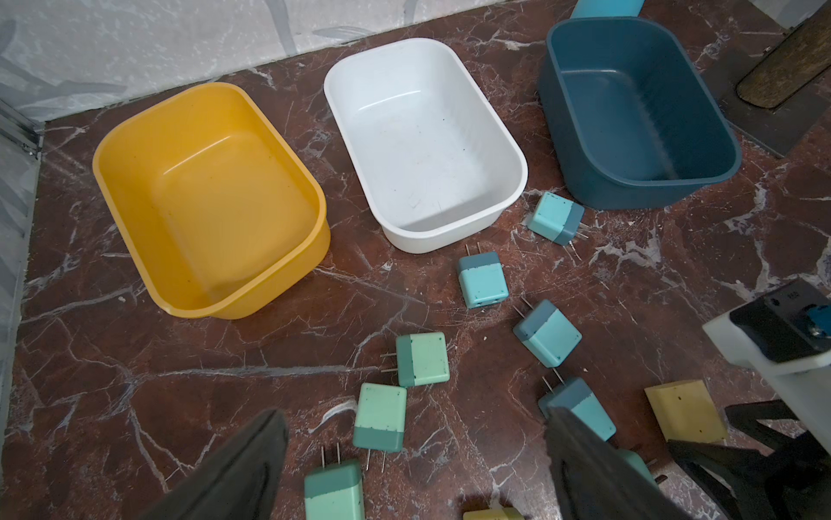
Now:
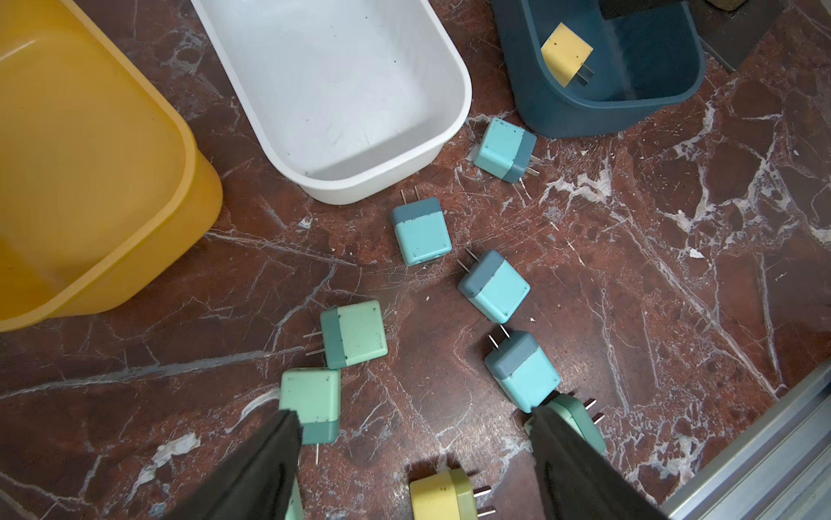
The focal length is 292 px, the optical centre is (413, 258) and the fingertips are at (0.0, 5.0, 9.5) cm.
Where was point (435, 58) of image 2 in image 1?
[496, 146]
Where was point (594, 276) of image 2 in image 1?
[648, 335]
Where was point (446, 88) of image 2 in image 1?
[505, 168]
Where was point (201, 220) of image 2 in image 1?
[315, 257]
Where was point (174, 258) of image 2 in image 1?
[291, 284]
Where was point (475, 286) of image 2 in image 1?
[529, 329]
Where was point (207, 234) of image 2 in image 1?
[315, 269]
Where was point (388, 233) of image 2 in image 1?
[453, 279]
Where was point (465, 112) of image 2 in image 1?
[522, 186]
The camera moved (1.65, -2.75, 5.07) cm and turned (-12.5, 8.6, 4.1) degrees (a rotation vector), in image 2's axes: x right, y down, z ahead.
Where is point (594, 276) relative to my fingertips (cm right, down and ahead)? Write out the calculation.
Same point in image 1: (648, 335)
Lens distortion: small, but non-square pixels can throw off triangulation
Depth by eye ≈ 28.2 cm
Right of the camera = (x − centre x) × depth ÷ focal length = (594 − 413) × 28.2 ÷ 292 = 17.5 cm
Down from the camera = (y − centre y) × depth ÷ focal length = (276 − 258) × 28.2 ÷ 292 = 1.7 cm
Offset = (right, down, depth) − fingertips = (17.5, 1.7, 28.2) − (0.0, 5.0, 9.5) = (17.5, -3.3, 18.7) cm
Between the fingers? no
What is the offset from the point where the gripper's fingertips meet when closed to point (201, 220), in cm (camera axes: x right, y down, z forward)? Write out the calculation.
Same point in image 1: (315, 257)
Lens distortion: small
Without the rotation = (315, 257) rotated by (12.5, -8.6, -4.1) degrees = (258, 199)
Parallax in x = 258 − 201 = 57 px
Pixels from centre = 258 − 413 = -155 px
Depth = (focal length × move right − pixels from centre × move ahead) ÷ parallax = (292 × 1.65 − (-155) × 5.07) ÷ 57 = (481.8 − (-785.85)) ÷ 57 = 1267.65 ÷ 57 = 22.2 cm
Right of the camera ≈ -16.2 cm
Down from the camera ≈ -2.7 cm
Offset = (right, down, depth) − fingertips = (-16.2, -2.7, 22.2) − (0.0, 5.0, 9.5) = (-16.2, -7.7, 12.7) cm
Between the fingers? no
